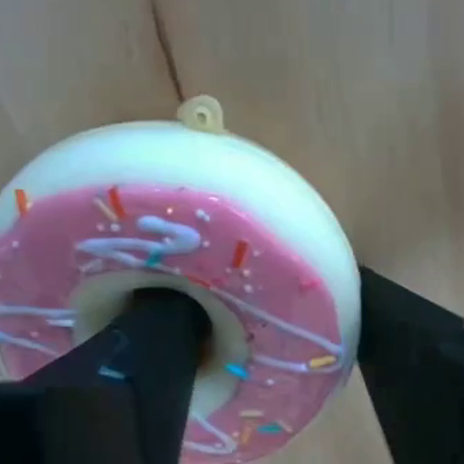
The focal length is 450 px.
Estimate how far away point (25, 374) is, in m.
0.097
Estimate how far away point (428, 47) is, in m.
0.081
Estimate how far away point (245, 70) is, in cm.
8.7
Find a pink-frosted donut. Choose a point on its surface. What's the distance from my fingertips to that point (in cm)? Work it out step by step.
Where the fingertips would meet: at (284, 293), depth ≈ 10.9 cm
Pink-frosted donut: at (153, 203), depth ≈ 7.5 cm
Forward = object depth - fingertip depth = 7.5 - 10.9 = -3.4 cm
Right of the fingertips ≈ -2.5 cm
Down from the fingertips ≈ -2.1 cm
Straight-line distance = √(forward² + right² + down²) = √((-3.4)² + (-2.5)² + (-2.1)²) = 4.7 cm
